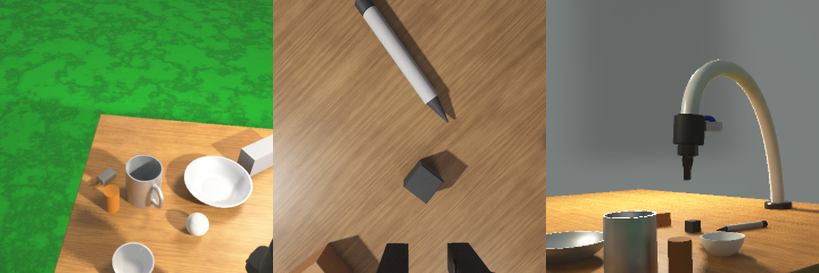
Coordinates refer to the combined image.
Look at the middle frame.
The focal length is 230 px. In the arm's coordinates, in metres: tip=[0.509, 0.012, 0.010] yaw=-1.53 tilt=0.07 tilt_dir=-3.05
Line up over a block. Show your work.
Block: at (422, 181)
Spot straight below the gripper: (417, 195)
Error right in the picture ~ 0.005 m
Error up in the picture ~ 0.013 m
Picture right, in the arm's axes = (cos(yaw), sin(yaw)) = (cos(-1.53), sin(-1.53)) = (0.041, -0.999)
Picture up, in the arm's axes = (-sin(yaw), cos(yaw)) = (0.999, 0.041)
Move = error right * picture right + error up * picture up = 0.005 * (0.041, -0.999) + 0.013 * (0.999, 0.041) = (0.013, -0.004) m
Target = tip + move = (0.509, 0.012) + (0.013, -0.004) = (0.522, 0.008) m
Distance to move = sqrt(0.013**2 + (-0.004)**2) = 0.014 m
Lined up to begin with (within 0.02 m)? 0.014 < 0.02, so yes
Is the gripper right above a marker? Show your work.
Marker: at (400, 55)
Spot straight below the gripper: (417, 195)
Error right in the picture ~ -0.016 m
Error up in the picture ~ 0.129 m
Picture right, in the arm's axes = (cos(yaw), sin(yaw)) = (cos(-1.53), sin(-1.53)) = (0.041, -0.999)
Picture up, in the arm's axes = (-sin(yaw), cos(yaw)) = (0.999, 0.041)
Move = error right * picture right + error up * picture up = -0.016 * (0.041, -0.999) + 0.129 * (0.999, 0.041) = (0.128, 0.021) m
Target = tip + move = (0.509, 0.012) + (0.128, 0.021) = (0.637, 0.033) m
Distance to move = sqrt(0.128**2 + 0.021**2) = 0.130 m
Lined up (within 0.02 m)? 0.130 >= 0.02, so no
